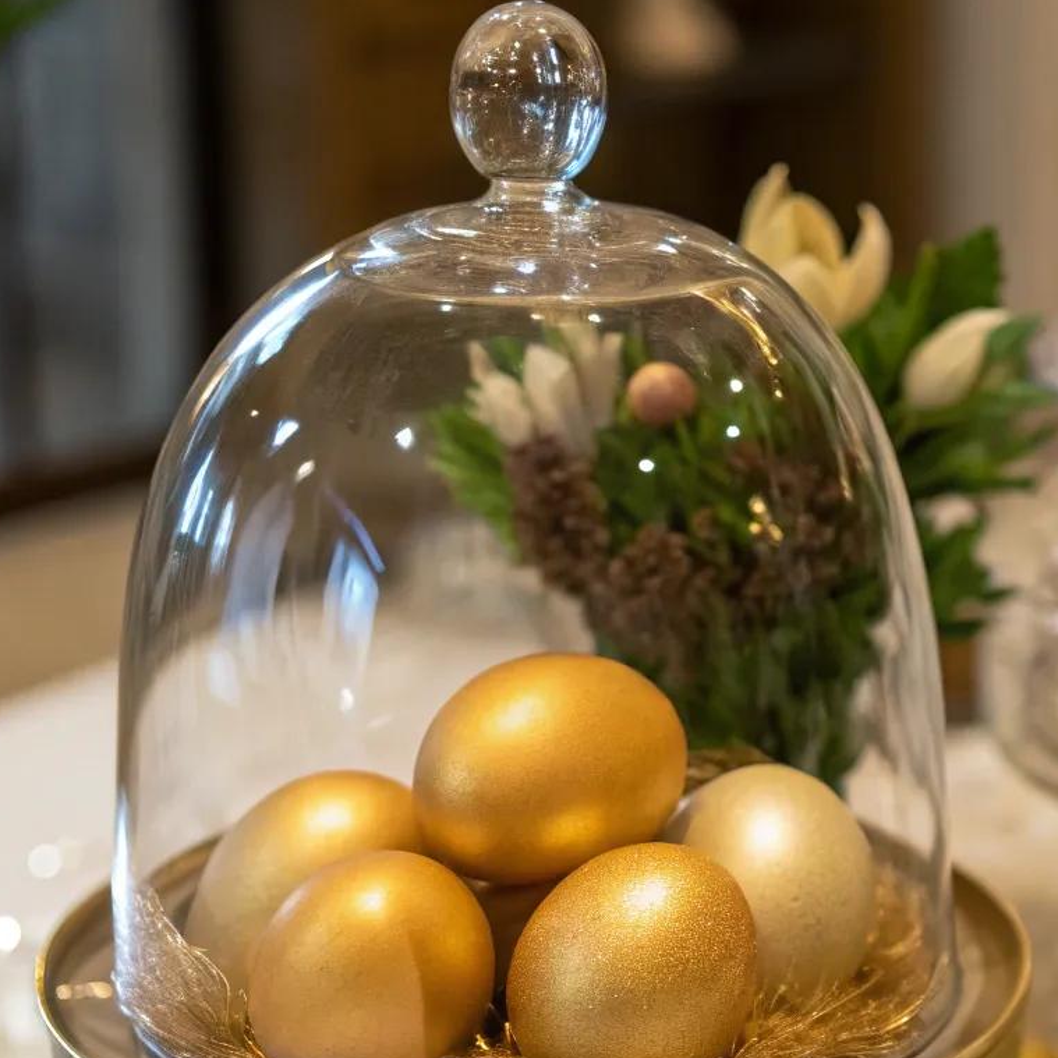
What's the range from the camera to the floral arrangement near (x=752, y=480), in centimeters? around 103.1 centimeters
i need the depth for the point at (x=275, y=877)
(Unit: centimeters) around 95.6 centimeters
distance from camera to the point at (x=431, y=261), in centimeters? around 99.2 centimeters
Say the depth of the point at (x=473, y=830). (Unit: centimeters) around 94.8 centimeters
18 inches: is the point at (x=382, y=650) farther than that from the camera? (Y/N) Y
